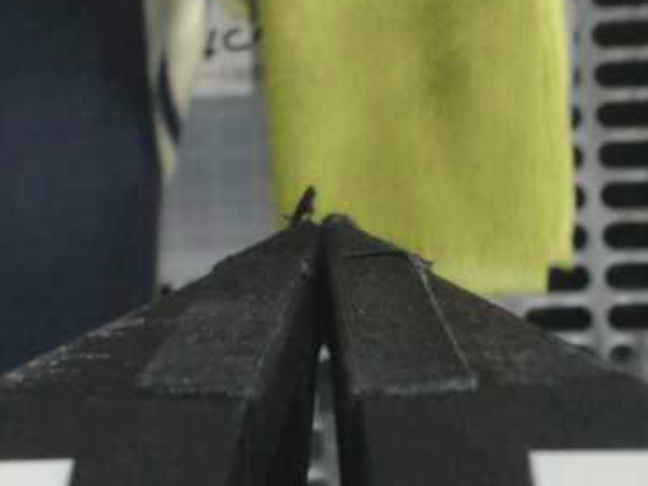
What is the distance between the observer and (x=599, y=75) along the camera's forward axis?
0.385m

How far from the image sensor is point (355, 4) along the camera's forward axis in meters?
0.287

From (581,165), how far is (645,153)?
0.078ft

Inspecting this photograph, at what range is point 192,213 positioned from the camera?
0.321 m

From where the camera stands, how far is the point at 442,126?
0.289 meters

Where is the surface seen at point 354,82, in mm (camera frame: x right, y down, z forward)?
(8, -41, 288)

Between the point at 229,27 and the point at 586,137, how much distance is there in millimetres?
135

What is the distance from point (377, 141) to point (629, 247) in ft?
0.453

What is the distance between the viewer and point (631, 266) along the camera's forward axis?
0.390 metres

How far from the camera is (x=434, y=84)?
28.8cm

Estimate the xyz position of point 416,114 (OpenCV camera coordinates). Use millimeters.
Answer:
(24, -33, 289)

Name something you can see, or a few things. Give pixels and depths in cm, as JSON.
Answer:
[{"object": "cloth", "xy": [416, 9], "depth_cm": 28.7}]

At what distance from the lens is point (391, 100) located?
0.289 meters

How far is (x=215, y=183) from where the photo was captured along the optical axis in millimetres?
320
